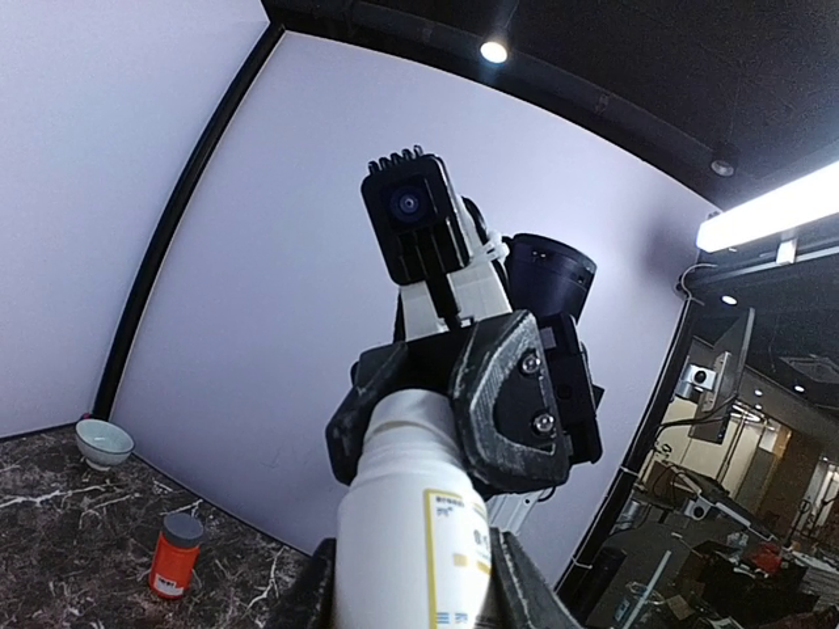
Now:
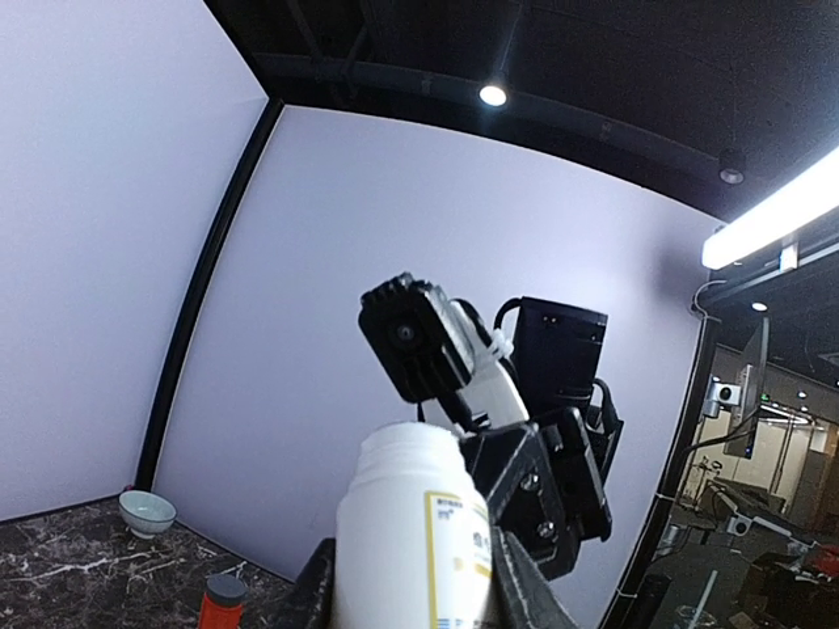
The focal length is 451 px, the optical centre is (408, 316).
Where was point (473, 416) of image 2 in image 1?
moved
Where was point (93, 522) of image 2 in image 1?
[48, 451]
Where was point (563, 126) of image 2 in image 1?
[559, 92]
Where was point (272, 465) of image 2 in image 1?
[235, 400]
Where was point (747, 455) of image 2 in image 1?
[718, 440]
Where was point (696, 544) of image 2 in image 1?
[654, 522]
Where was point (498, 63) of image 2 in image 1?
[502, 20]
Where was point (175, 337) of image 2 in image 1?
[145, 260]
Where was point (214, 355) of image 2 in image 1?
[184, 282]
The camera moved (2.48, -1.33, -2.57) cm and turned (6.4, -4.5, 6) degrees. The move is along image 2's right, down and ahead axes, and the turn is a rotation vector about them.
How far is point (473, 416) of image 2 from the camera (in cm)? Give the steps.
Match in image 1: it moved, so can't triangulate
Estimated depth ≈ 20.3 cm
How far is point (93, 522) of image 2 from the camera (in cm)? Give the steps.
Match in image 1: (48, 451)
Lens distortion: too large to triangulate
Estimated depth ≈ 60.5 cm
